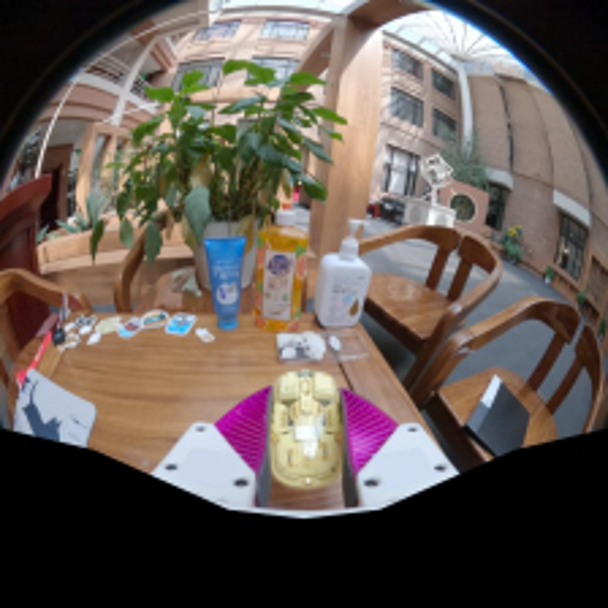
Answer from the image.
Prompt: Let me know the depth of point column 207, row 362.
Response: 0.328 m

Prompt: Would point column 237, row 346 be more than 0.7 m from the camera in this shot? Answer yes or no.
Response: no

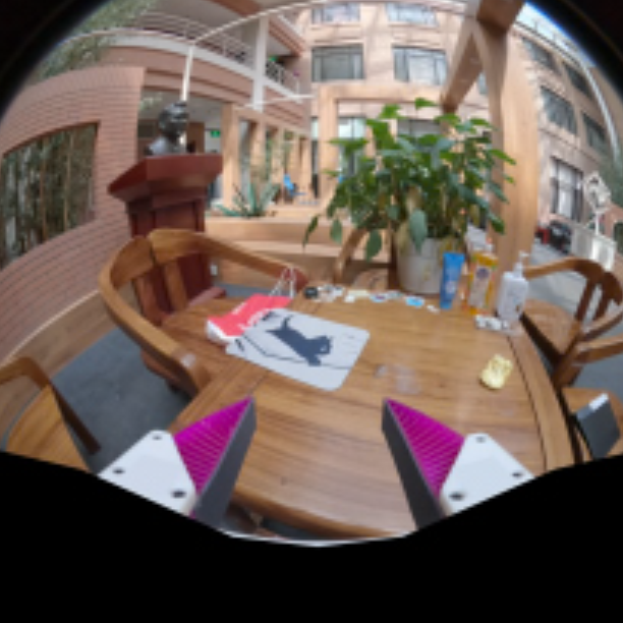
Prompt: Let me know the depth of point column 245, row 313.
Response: 0.958 m

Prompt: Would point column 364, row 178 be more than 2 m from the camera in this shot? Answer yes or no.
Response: no

